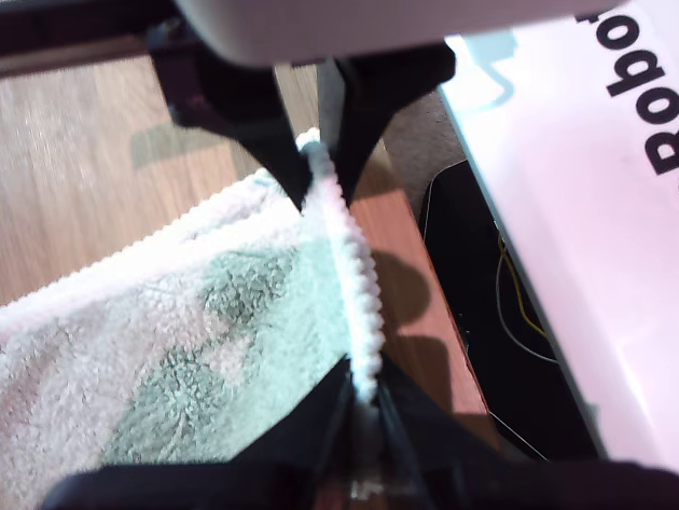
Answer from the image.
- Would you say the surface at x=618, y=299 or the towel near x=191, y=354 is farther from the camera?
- the towel near x=191, y=354
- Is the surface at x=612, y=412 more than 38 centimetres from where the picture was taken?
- no
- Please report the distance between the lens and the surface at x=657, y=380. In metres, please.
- It's 0.174 metres away.
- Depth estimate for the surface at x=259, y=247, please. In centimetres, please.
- That's 21.2 centimetres.
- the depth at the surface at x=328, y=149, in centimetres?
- That's 17.6 centimetres.
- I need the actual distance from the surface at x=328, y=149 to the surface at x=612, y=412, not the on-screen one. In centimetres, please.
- Looks like 14.2 centimetres.
